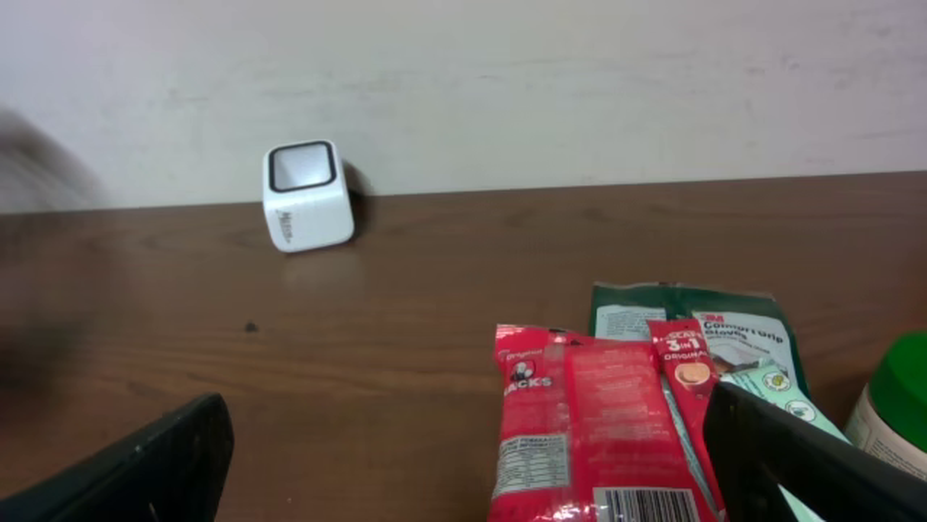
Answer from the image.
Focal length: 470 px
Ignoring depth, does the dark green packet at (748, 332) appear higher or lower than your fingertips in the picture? higher
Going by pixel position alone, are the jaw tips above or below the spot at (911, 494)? above
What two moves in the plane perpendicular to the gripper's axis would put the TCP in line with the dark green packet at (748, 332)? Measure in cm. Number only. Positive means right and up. 19.9, -10.9
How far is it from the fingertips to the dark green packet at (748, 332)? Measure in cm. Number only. 30.4
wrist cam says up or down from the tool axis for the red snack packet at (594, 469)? down
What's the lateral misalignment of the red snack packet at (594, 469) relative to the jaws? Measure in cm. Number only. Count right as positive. 6.4
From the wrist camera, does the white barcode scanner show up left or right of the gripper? left
